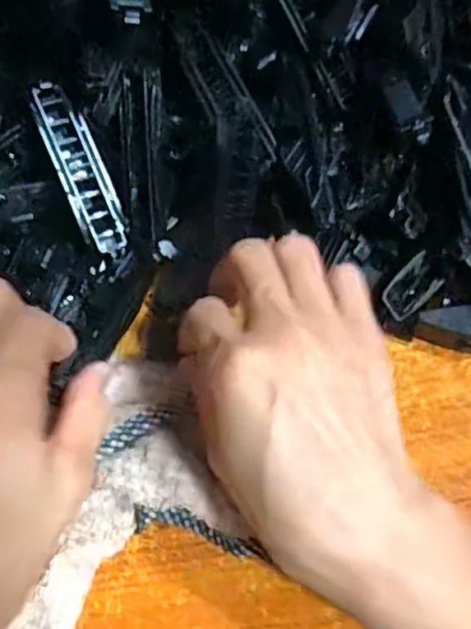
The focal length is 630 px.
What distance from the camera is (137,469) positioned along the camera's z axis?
248mm

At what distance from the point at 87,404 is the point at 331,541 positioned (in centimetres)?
10.1

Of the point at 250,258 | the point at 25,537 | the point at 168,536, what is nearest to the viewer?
the point at 25,537

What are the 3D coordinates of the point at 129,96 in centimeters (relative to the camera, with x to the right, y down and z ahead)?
(-4.6, -9.5, 27.3)

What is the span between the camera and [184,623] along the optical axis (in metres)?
0.25

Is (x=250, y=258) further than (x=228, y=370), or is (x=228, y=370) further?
(x=250, y=258)

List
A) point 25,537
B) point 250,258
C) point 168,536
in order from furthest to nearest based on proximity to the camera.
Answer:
point 168,536, point 250,258, point 25,537

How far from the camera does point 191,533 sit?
0.858 ft

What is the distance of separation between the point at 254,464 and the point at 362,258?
121 millimetres

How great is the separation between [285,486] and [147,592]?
9.1 cm

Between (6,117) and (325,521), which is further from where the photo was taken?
(6,117)

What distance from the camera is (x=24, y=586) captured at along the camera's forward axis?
19.6 centimetres

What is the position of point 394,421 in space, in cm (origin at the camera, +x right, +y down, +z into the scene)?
(5.5, 3.7, 22.3)

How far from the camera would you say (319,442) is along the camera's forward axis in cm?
20.2

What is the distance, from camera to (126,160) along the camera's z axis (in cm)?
28.2

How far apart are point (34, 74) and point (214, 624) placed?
0.23 m

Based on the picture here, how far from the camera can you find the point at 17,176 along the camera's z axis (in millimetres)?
278

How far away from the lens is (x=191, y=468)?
249 mm

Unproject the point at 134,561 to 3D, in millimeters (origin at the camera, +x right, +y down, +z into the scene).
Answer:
(-40, 99, 258)

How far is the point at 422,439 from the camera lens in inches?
10.69

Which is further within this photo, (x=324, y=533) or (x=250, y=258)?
(x=250, y=258)

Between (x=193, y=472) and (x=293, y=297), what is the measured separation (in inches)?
3.13

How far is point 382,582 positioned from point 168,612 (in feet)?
0.31
